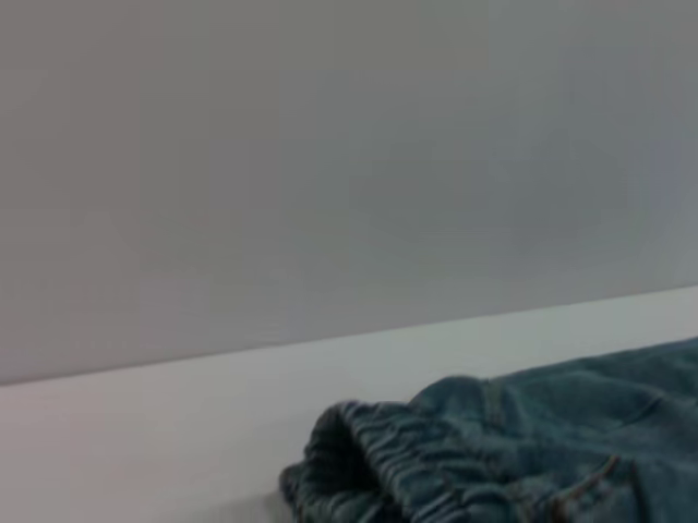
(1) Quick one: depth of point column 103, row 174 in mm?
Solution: 303
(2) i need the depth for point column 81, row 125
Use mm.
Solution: 289
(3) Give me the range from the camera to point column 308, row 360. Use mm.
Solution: 404
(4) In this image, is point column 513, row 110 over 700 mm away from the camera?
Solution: no
